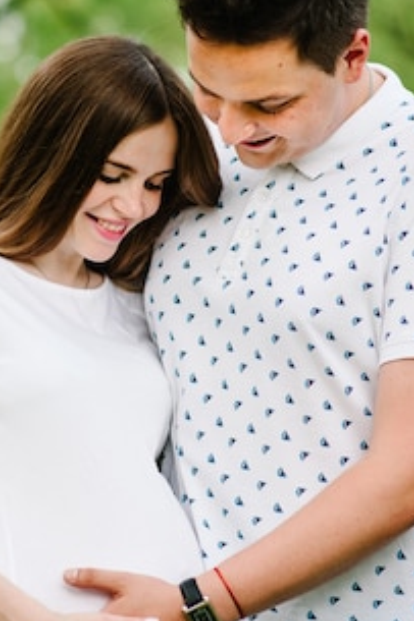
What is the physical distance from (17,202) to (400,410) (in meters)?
0.96

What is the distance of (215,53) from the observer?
245 cm

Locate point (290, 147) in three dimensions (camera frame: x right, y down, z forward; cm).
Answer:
(16, -32, 248)

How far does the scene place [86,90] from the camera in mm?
2608

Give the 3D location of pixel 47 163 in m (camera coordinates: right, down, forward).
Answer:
(-0.33, -0.31, 2.64)

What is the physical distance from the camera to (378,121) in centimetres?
245

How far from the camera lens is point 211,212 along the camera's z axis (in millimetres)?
2734

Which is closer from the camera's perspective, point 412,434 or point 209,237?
point 412,434

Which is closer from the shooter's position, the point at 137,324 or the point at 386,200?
the point at 386,200

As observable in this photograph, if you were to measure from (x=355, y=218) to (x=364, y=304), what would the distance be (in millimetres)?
168

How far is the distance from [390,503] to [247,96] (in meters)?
0.81

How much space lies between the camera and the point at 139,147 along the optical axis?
2643 mm

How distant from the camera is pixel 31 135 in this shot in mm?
2647

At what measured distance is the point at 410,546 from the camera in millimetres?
2370

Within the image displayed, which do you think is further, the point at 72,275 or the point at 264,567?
the point at 72,275

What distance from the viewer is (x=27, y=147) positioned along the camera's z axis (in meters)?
2.66

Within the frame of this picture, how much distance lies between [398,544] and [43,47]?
9.63 metres

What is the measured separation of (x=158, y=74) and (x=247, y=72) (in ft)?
1.09

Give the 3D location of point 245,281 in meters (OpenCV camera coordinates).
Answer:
(0.08, -0.06, 2.48)

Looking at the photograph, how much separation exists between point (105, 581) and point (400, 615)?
0.54 m

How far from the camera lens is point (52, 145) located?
2.63m
